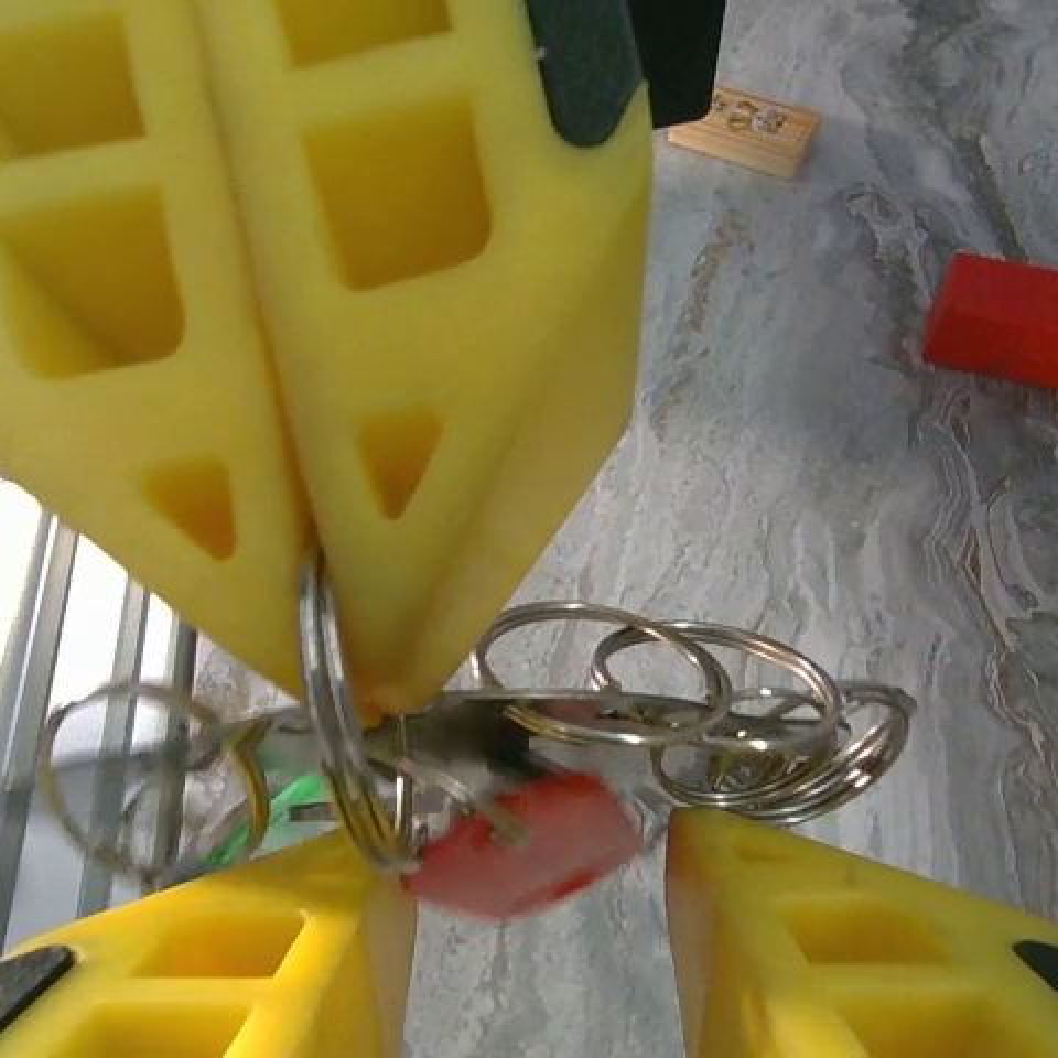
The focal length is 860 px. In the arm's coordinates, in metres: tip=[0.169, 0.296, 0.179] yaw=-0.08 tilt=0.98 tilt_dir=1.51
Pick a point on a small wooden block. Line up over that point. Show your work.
Small wooden block: pixel (761, 133)
Where the gripper would land: (559, 970)
Offset right in the picture ~ 0.098 m
Offset up in the picture ~ 0.324 m
Picture right, in the arm's axes = (cos(yaw), sin(yaw)) = (cos(-0.08), sin(-0.08)) = (0.997, -0.080)
Picture up, in the arm's axes = (-sin(yaw), cos(yaw)) = (0.080, 0.997)
Move = offset right * picture right + offset up * picture up = 0.098 * (0.997, -0.080) + 0.324 * (0.080, 0.997) = (0.124, 0.315) m
Target = tip + move = (0.169, 0.296) + (0.124, 0.315) = (0.293, 0.611) m
Length of the move = sqrt(0.124**2 + 0.315**2) = 0.339 m
Lined up to begin with (within 0.02 m)? 0.339 >= 0.02, so no
